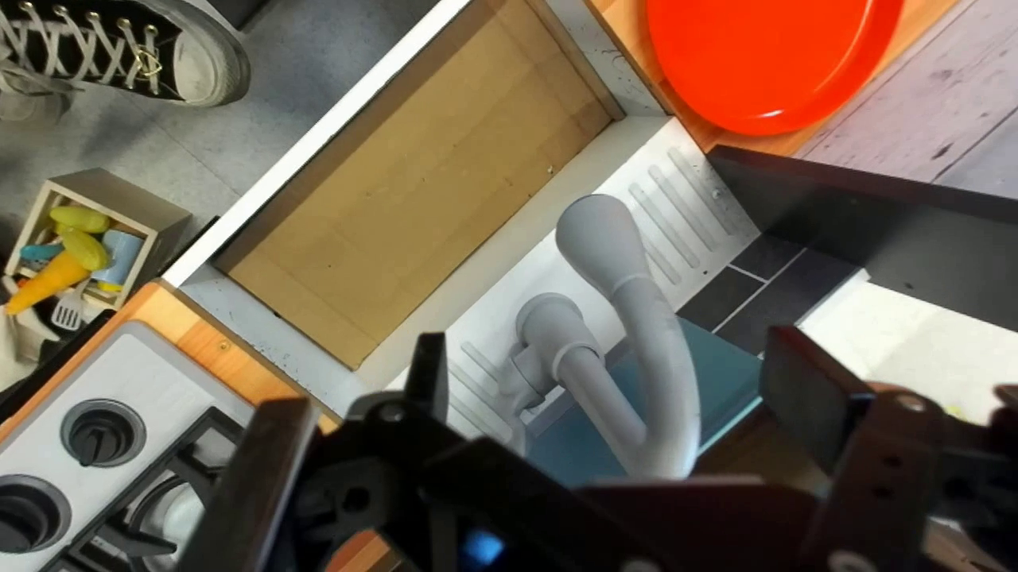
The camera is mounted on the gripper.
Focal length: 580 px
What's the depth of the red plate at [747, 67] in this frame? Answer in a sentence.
The distance from the camera to the red plate at [747, 67] is 39.6 cm.
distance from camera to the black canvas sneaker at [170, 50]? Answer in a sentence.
The estimated depth of the black canvas sneaker at [170, 50] from the camera is 53.5 cm.
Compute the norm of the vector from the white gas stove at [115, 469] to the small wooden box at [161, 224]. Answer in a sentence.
The small wooden box at [161, 224] lies at a distance from the white gas stove at [115, 469] of about 49.8 cm.
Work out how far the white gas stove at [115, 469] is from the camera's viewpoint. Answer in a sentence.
The camera is separated from the white gas stove at [115, 469] by 38.5 cm.
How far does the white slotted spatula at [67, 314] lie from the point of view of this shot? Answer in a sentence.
From where the picture was taken, the white slotted spatula at [67, 314] is about 78.4 cm away.
